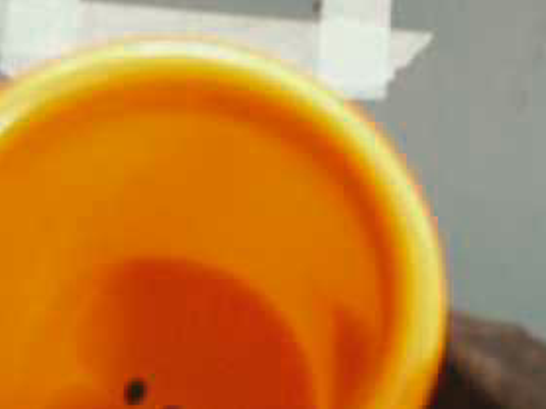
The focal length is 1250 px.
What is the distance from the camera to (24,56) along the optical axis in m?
0.194

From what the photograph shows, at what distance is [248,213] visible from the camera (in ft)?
0.481

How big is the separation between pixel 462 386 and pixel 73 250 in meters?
0.054

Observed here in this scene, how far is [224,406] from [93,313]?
0.81 inches

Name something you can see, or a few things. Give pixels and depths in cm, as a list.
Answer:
- cup (160, 309): 15.8 cm

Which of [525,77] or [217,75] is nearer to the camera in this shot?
[217,75]

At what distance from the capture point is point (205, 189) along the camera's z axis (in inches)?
5.76

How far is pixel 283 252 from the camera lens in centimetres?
14.7

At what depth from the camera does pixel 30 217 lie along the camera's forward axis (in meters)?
0.142

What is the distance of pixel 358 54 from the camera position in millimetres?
199

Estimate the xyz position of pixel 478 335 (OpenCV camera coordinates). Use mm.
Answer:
(20, 13, 125)

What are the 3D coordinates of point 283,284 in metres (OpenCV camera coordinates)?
(0.001, 0.009, 0.150)

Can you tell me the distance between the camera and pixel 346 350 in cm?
14.0

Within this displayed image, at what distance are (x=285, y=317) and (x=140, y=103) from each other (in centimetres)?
3.4

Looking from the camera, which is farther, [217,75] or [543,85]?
[543,85]

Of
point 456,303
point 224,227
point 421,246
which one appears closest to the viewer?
point 421,246

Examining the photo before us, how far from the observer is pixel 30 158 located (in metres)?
0.135
